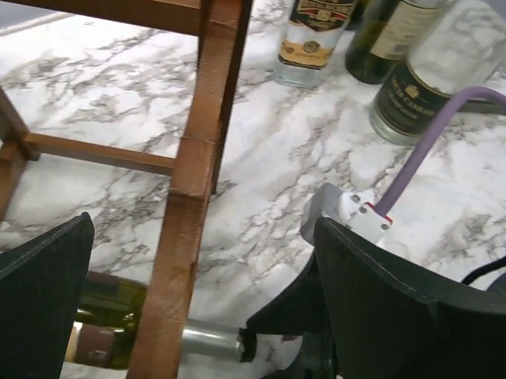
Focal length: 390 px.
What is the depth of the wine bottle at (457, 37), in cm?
38.5
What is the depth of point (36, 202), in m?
0.414
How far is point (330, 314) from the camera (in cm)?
12.6
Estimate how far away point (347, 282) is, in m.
0.110
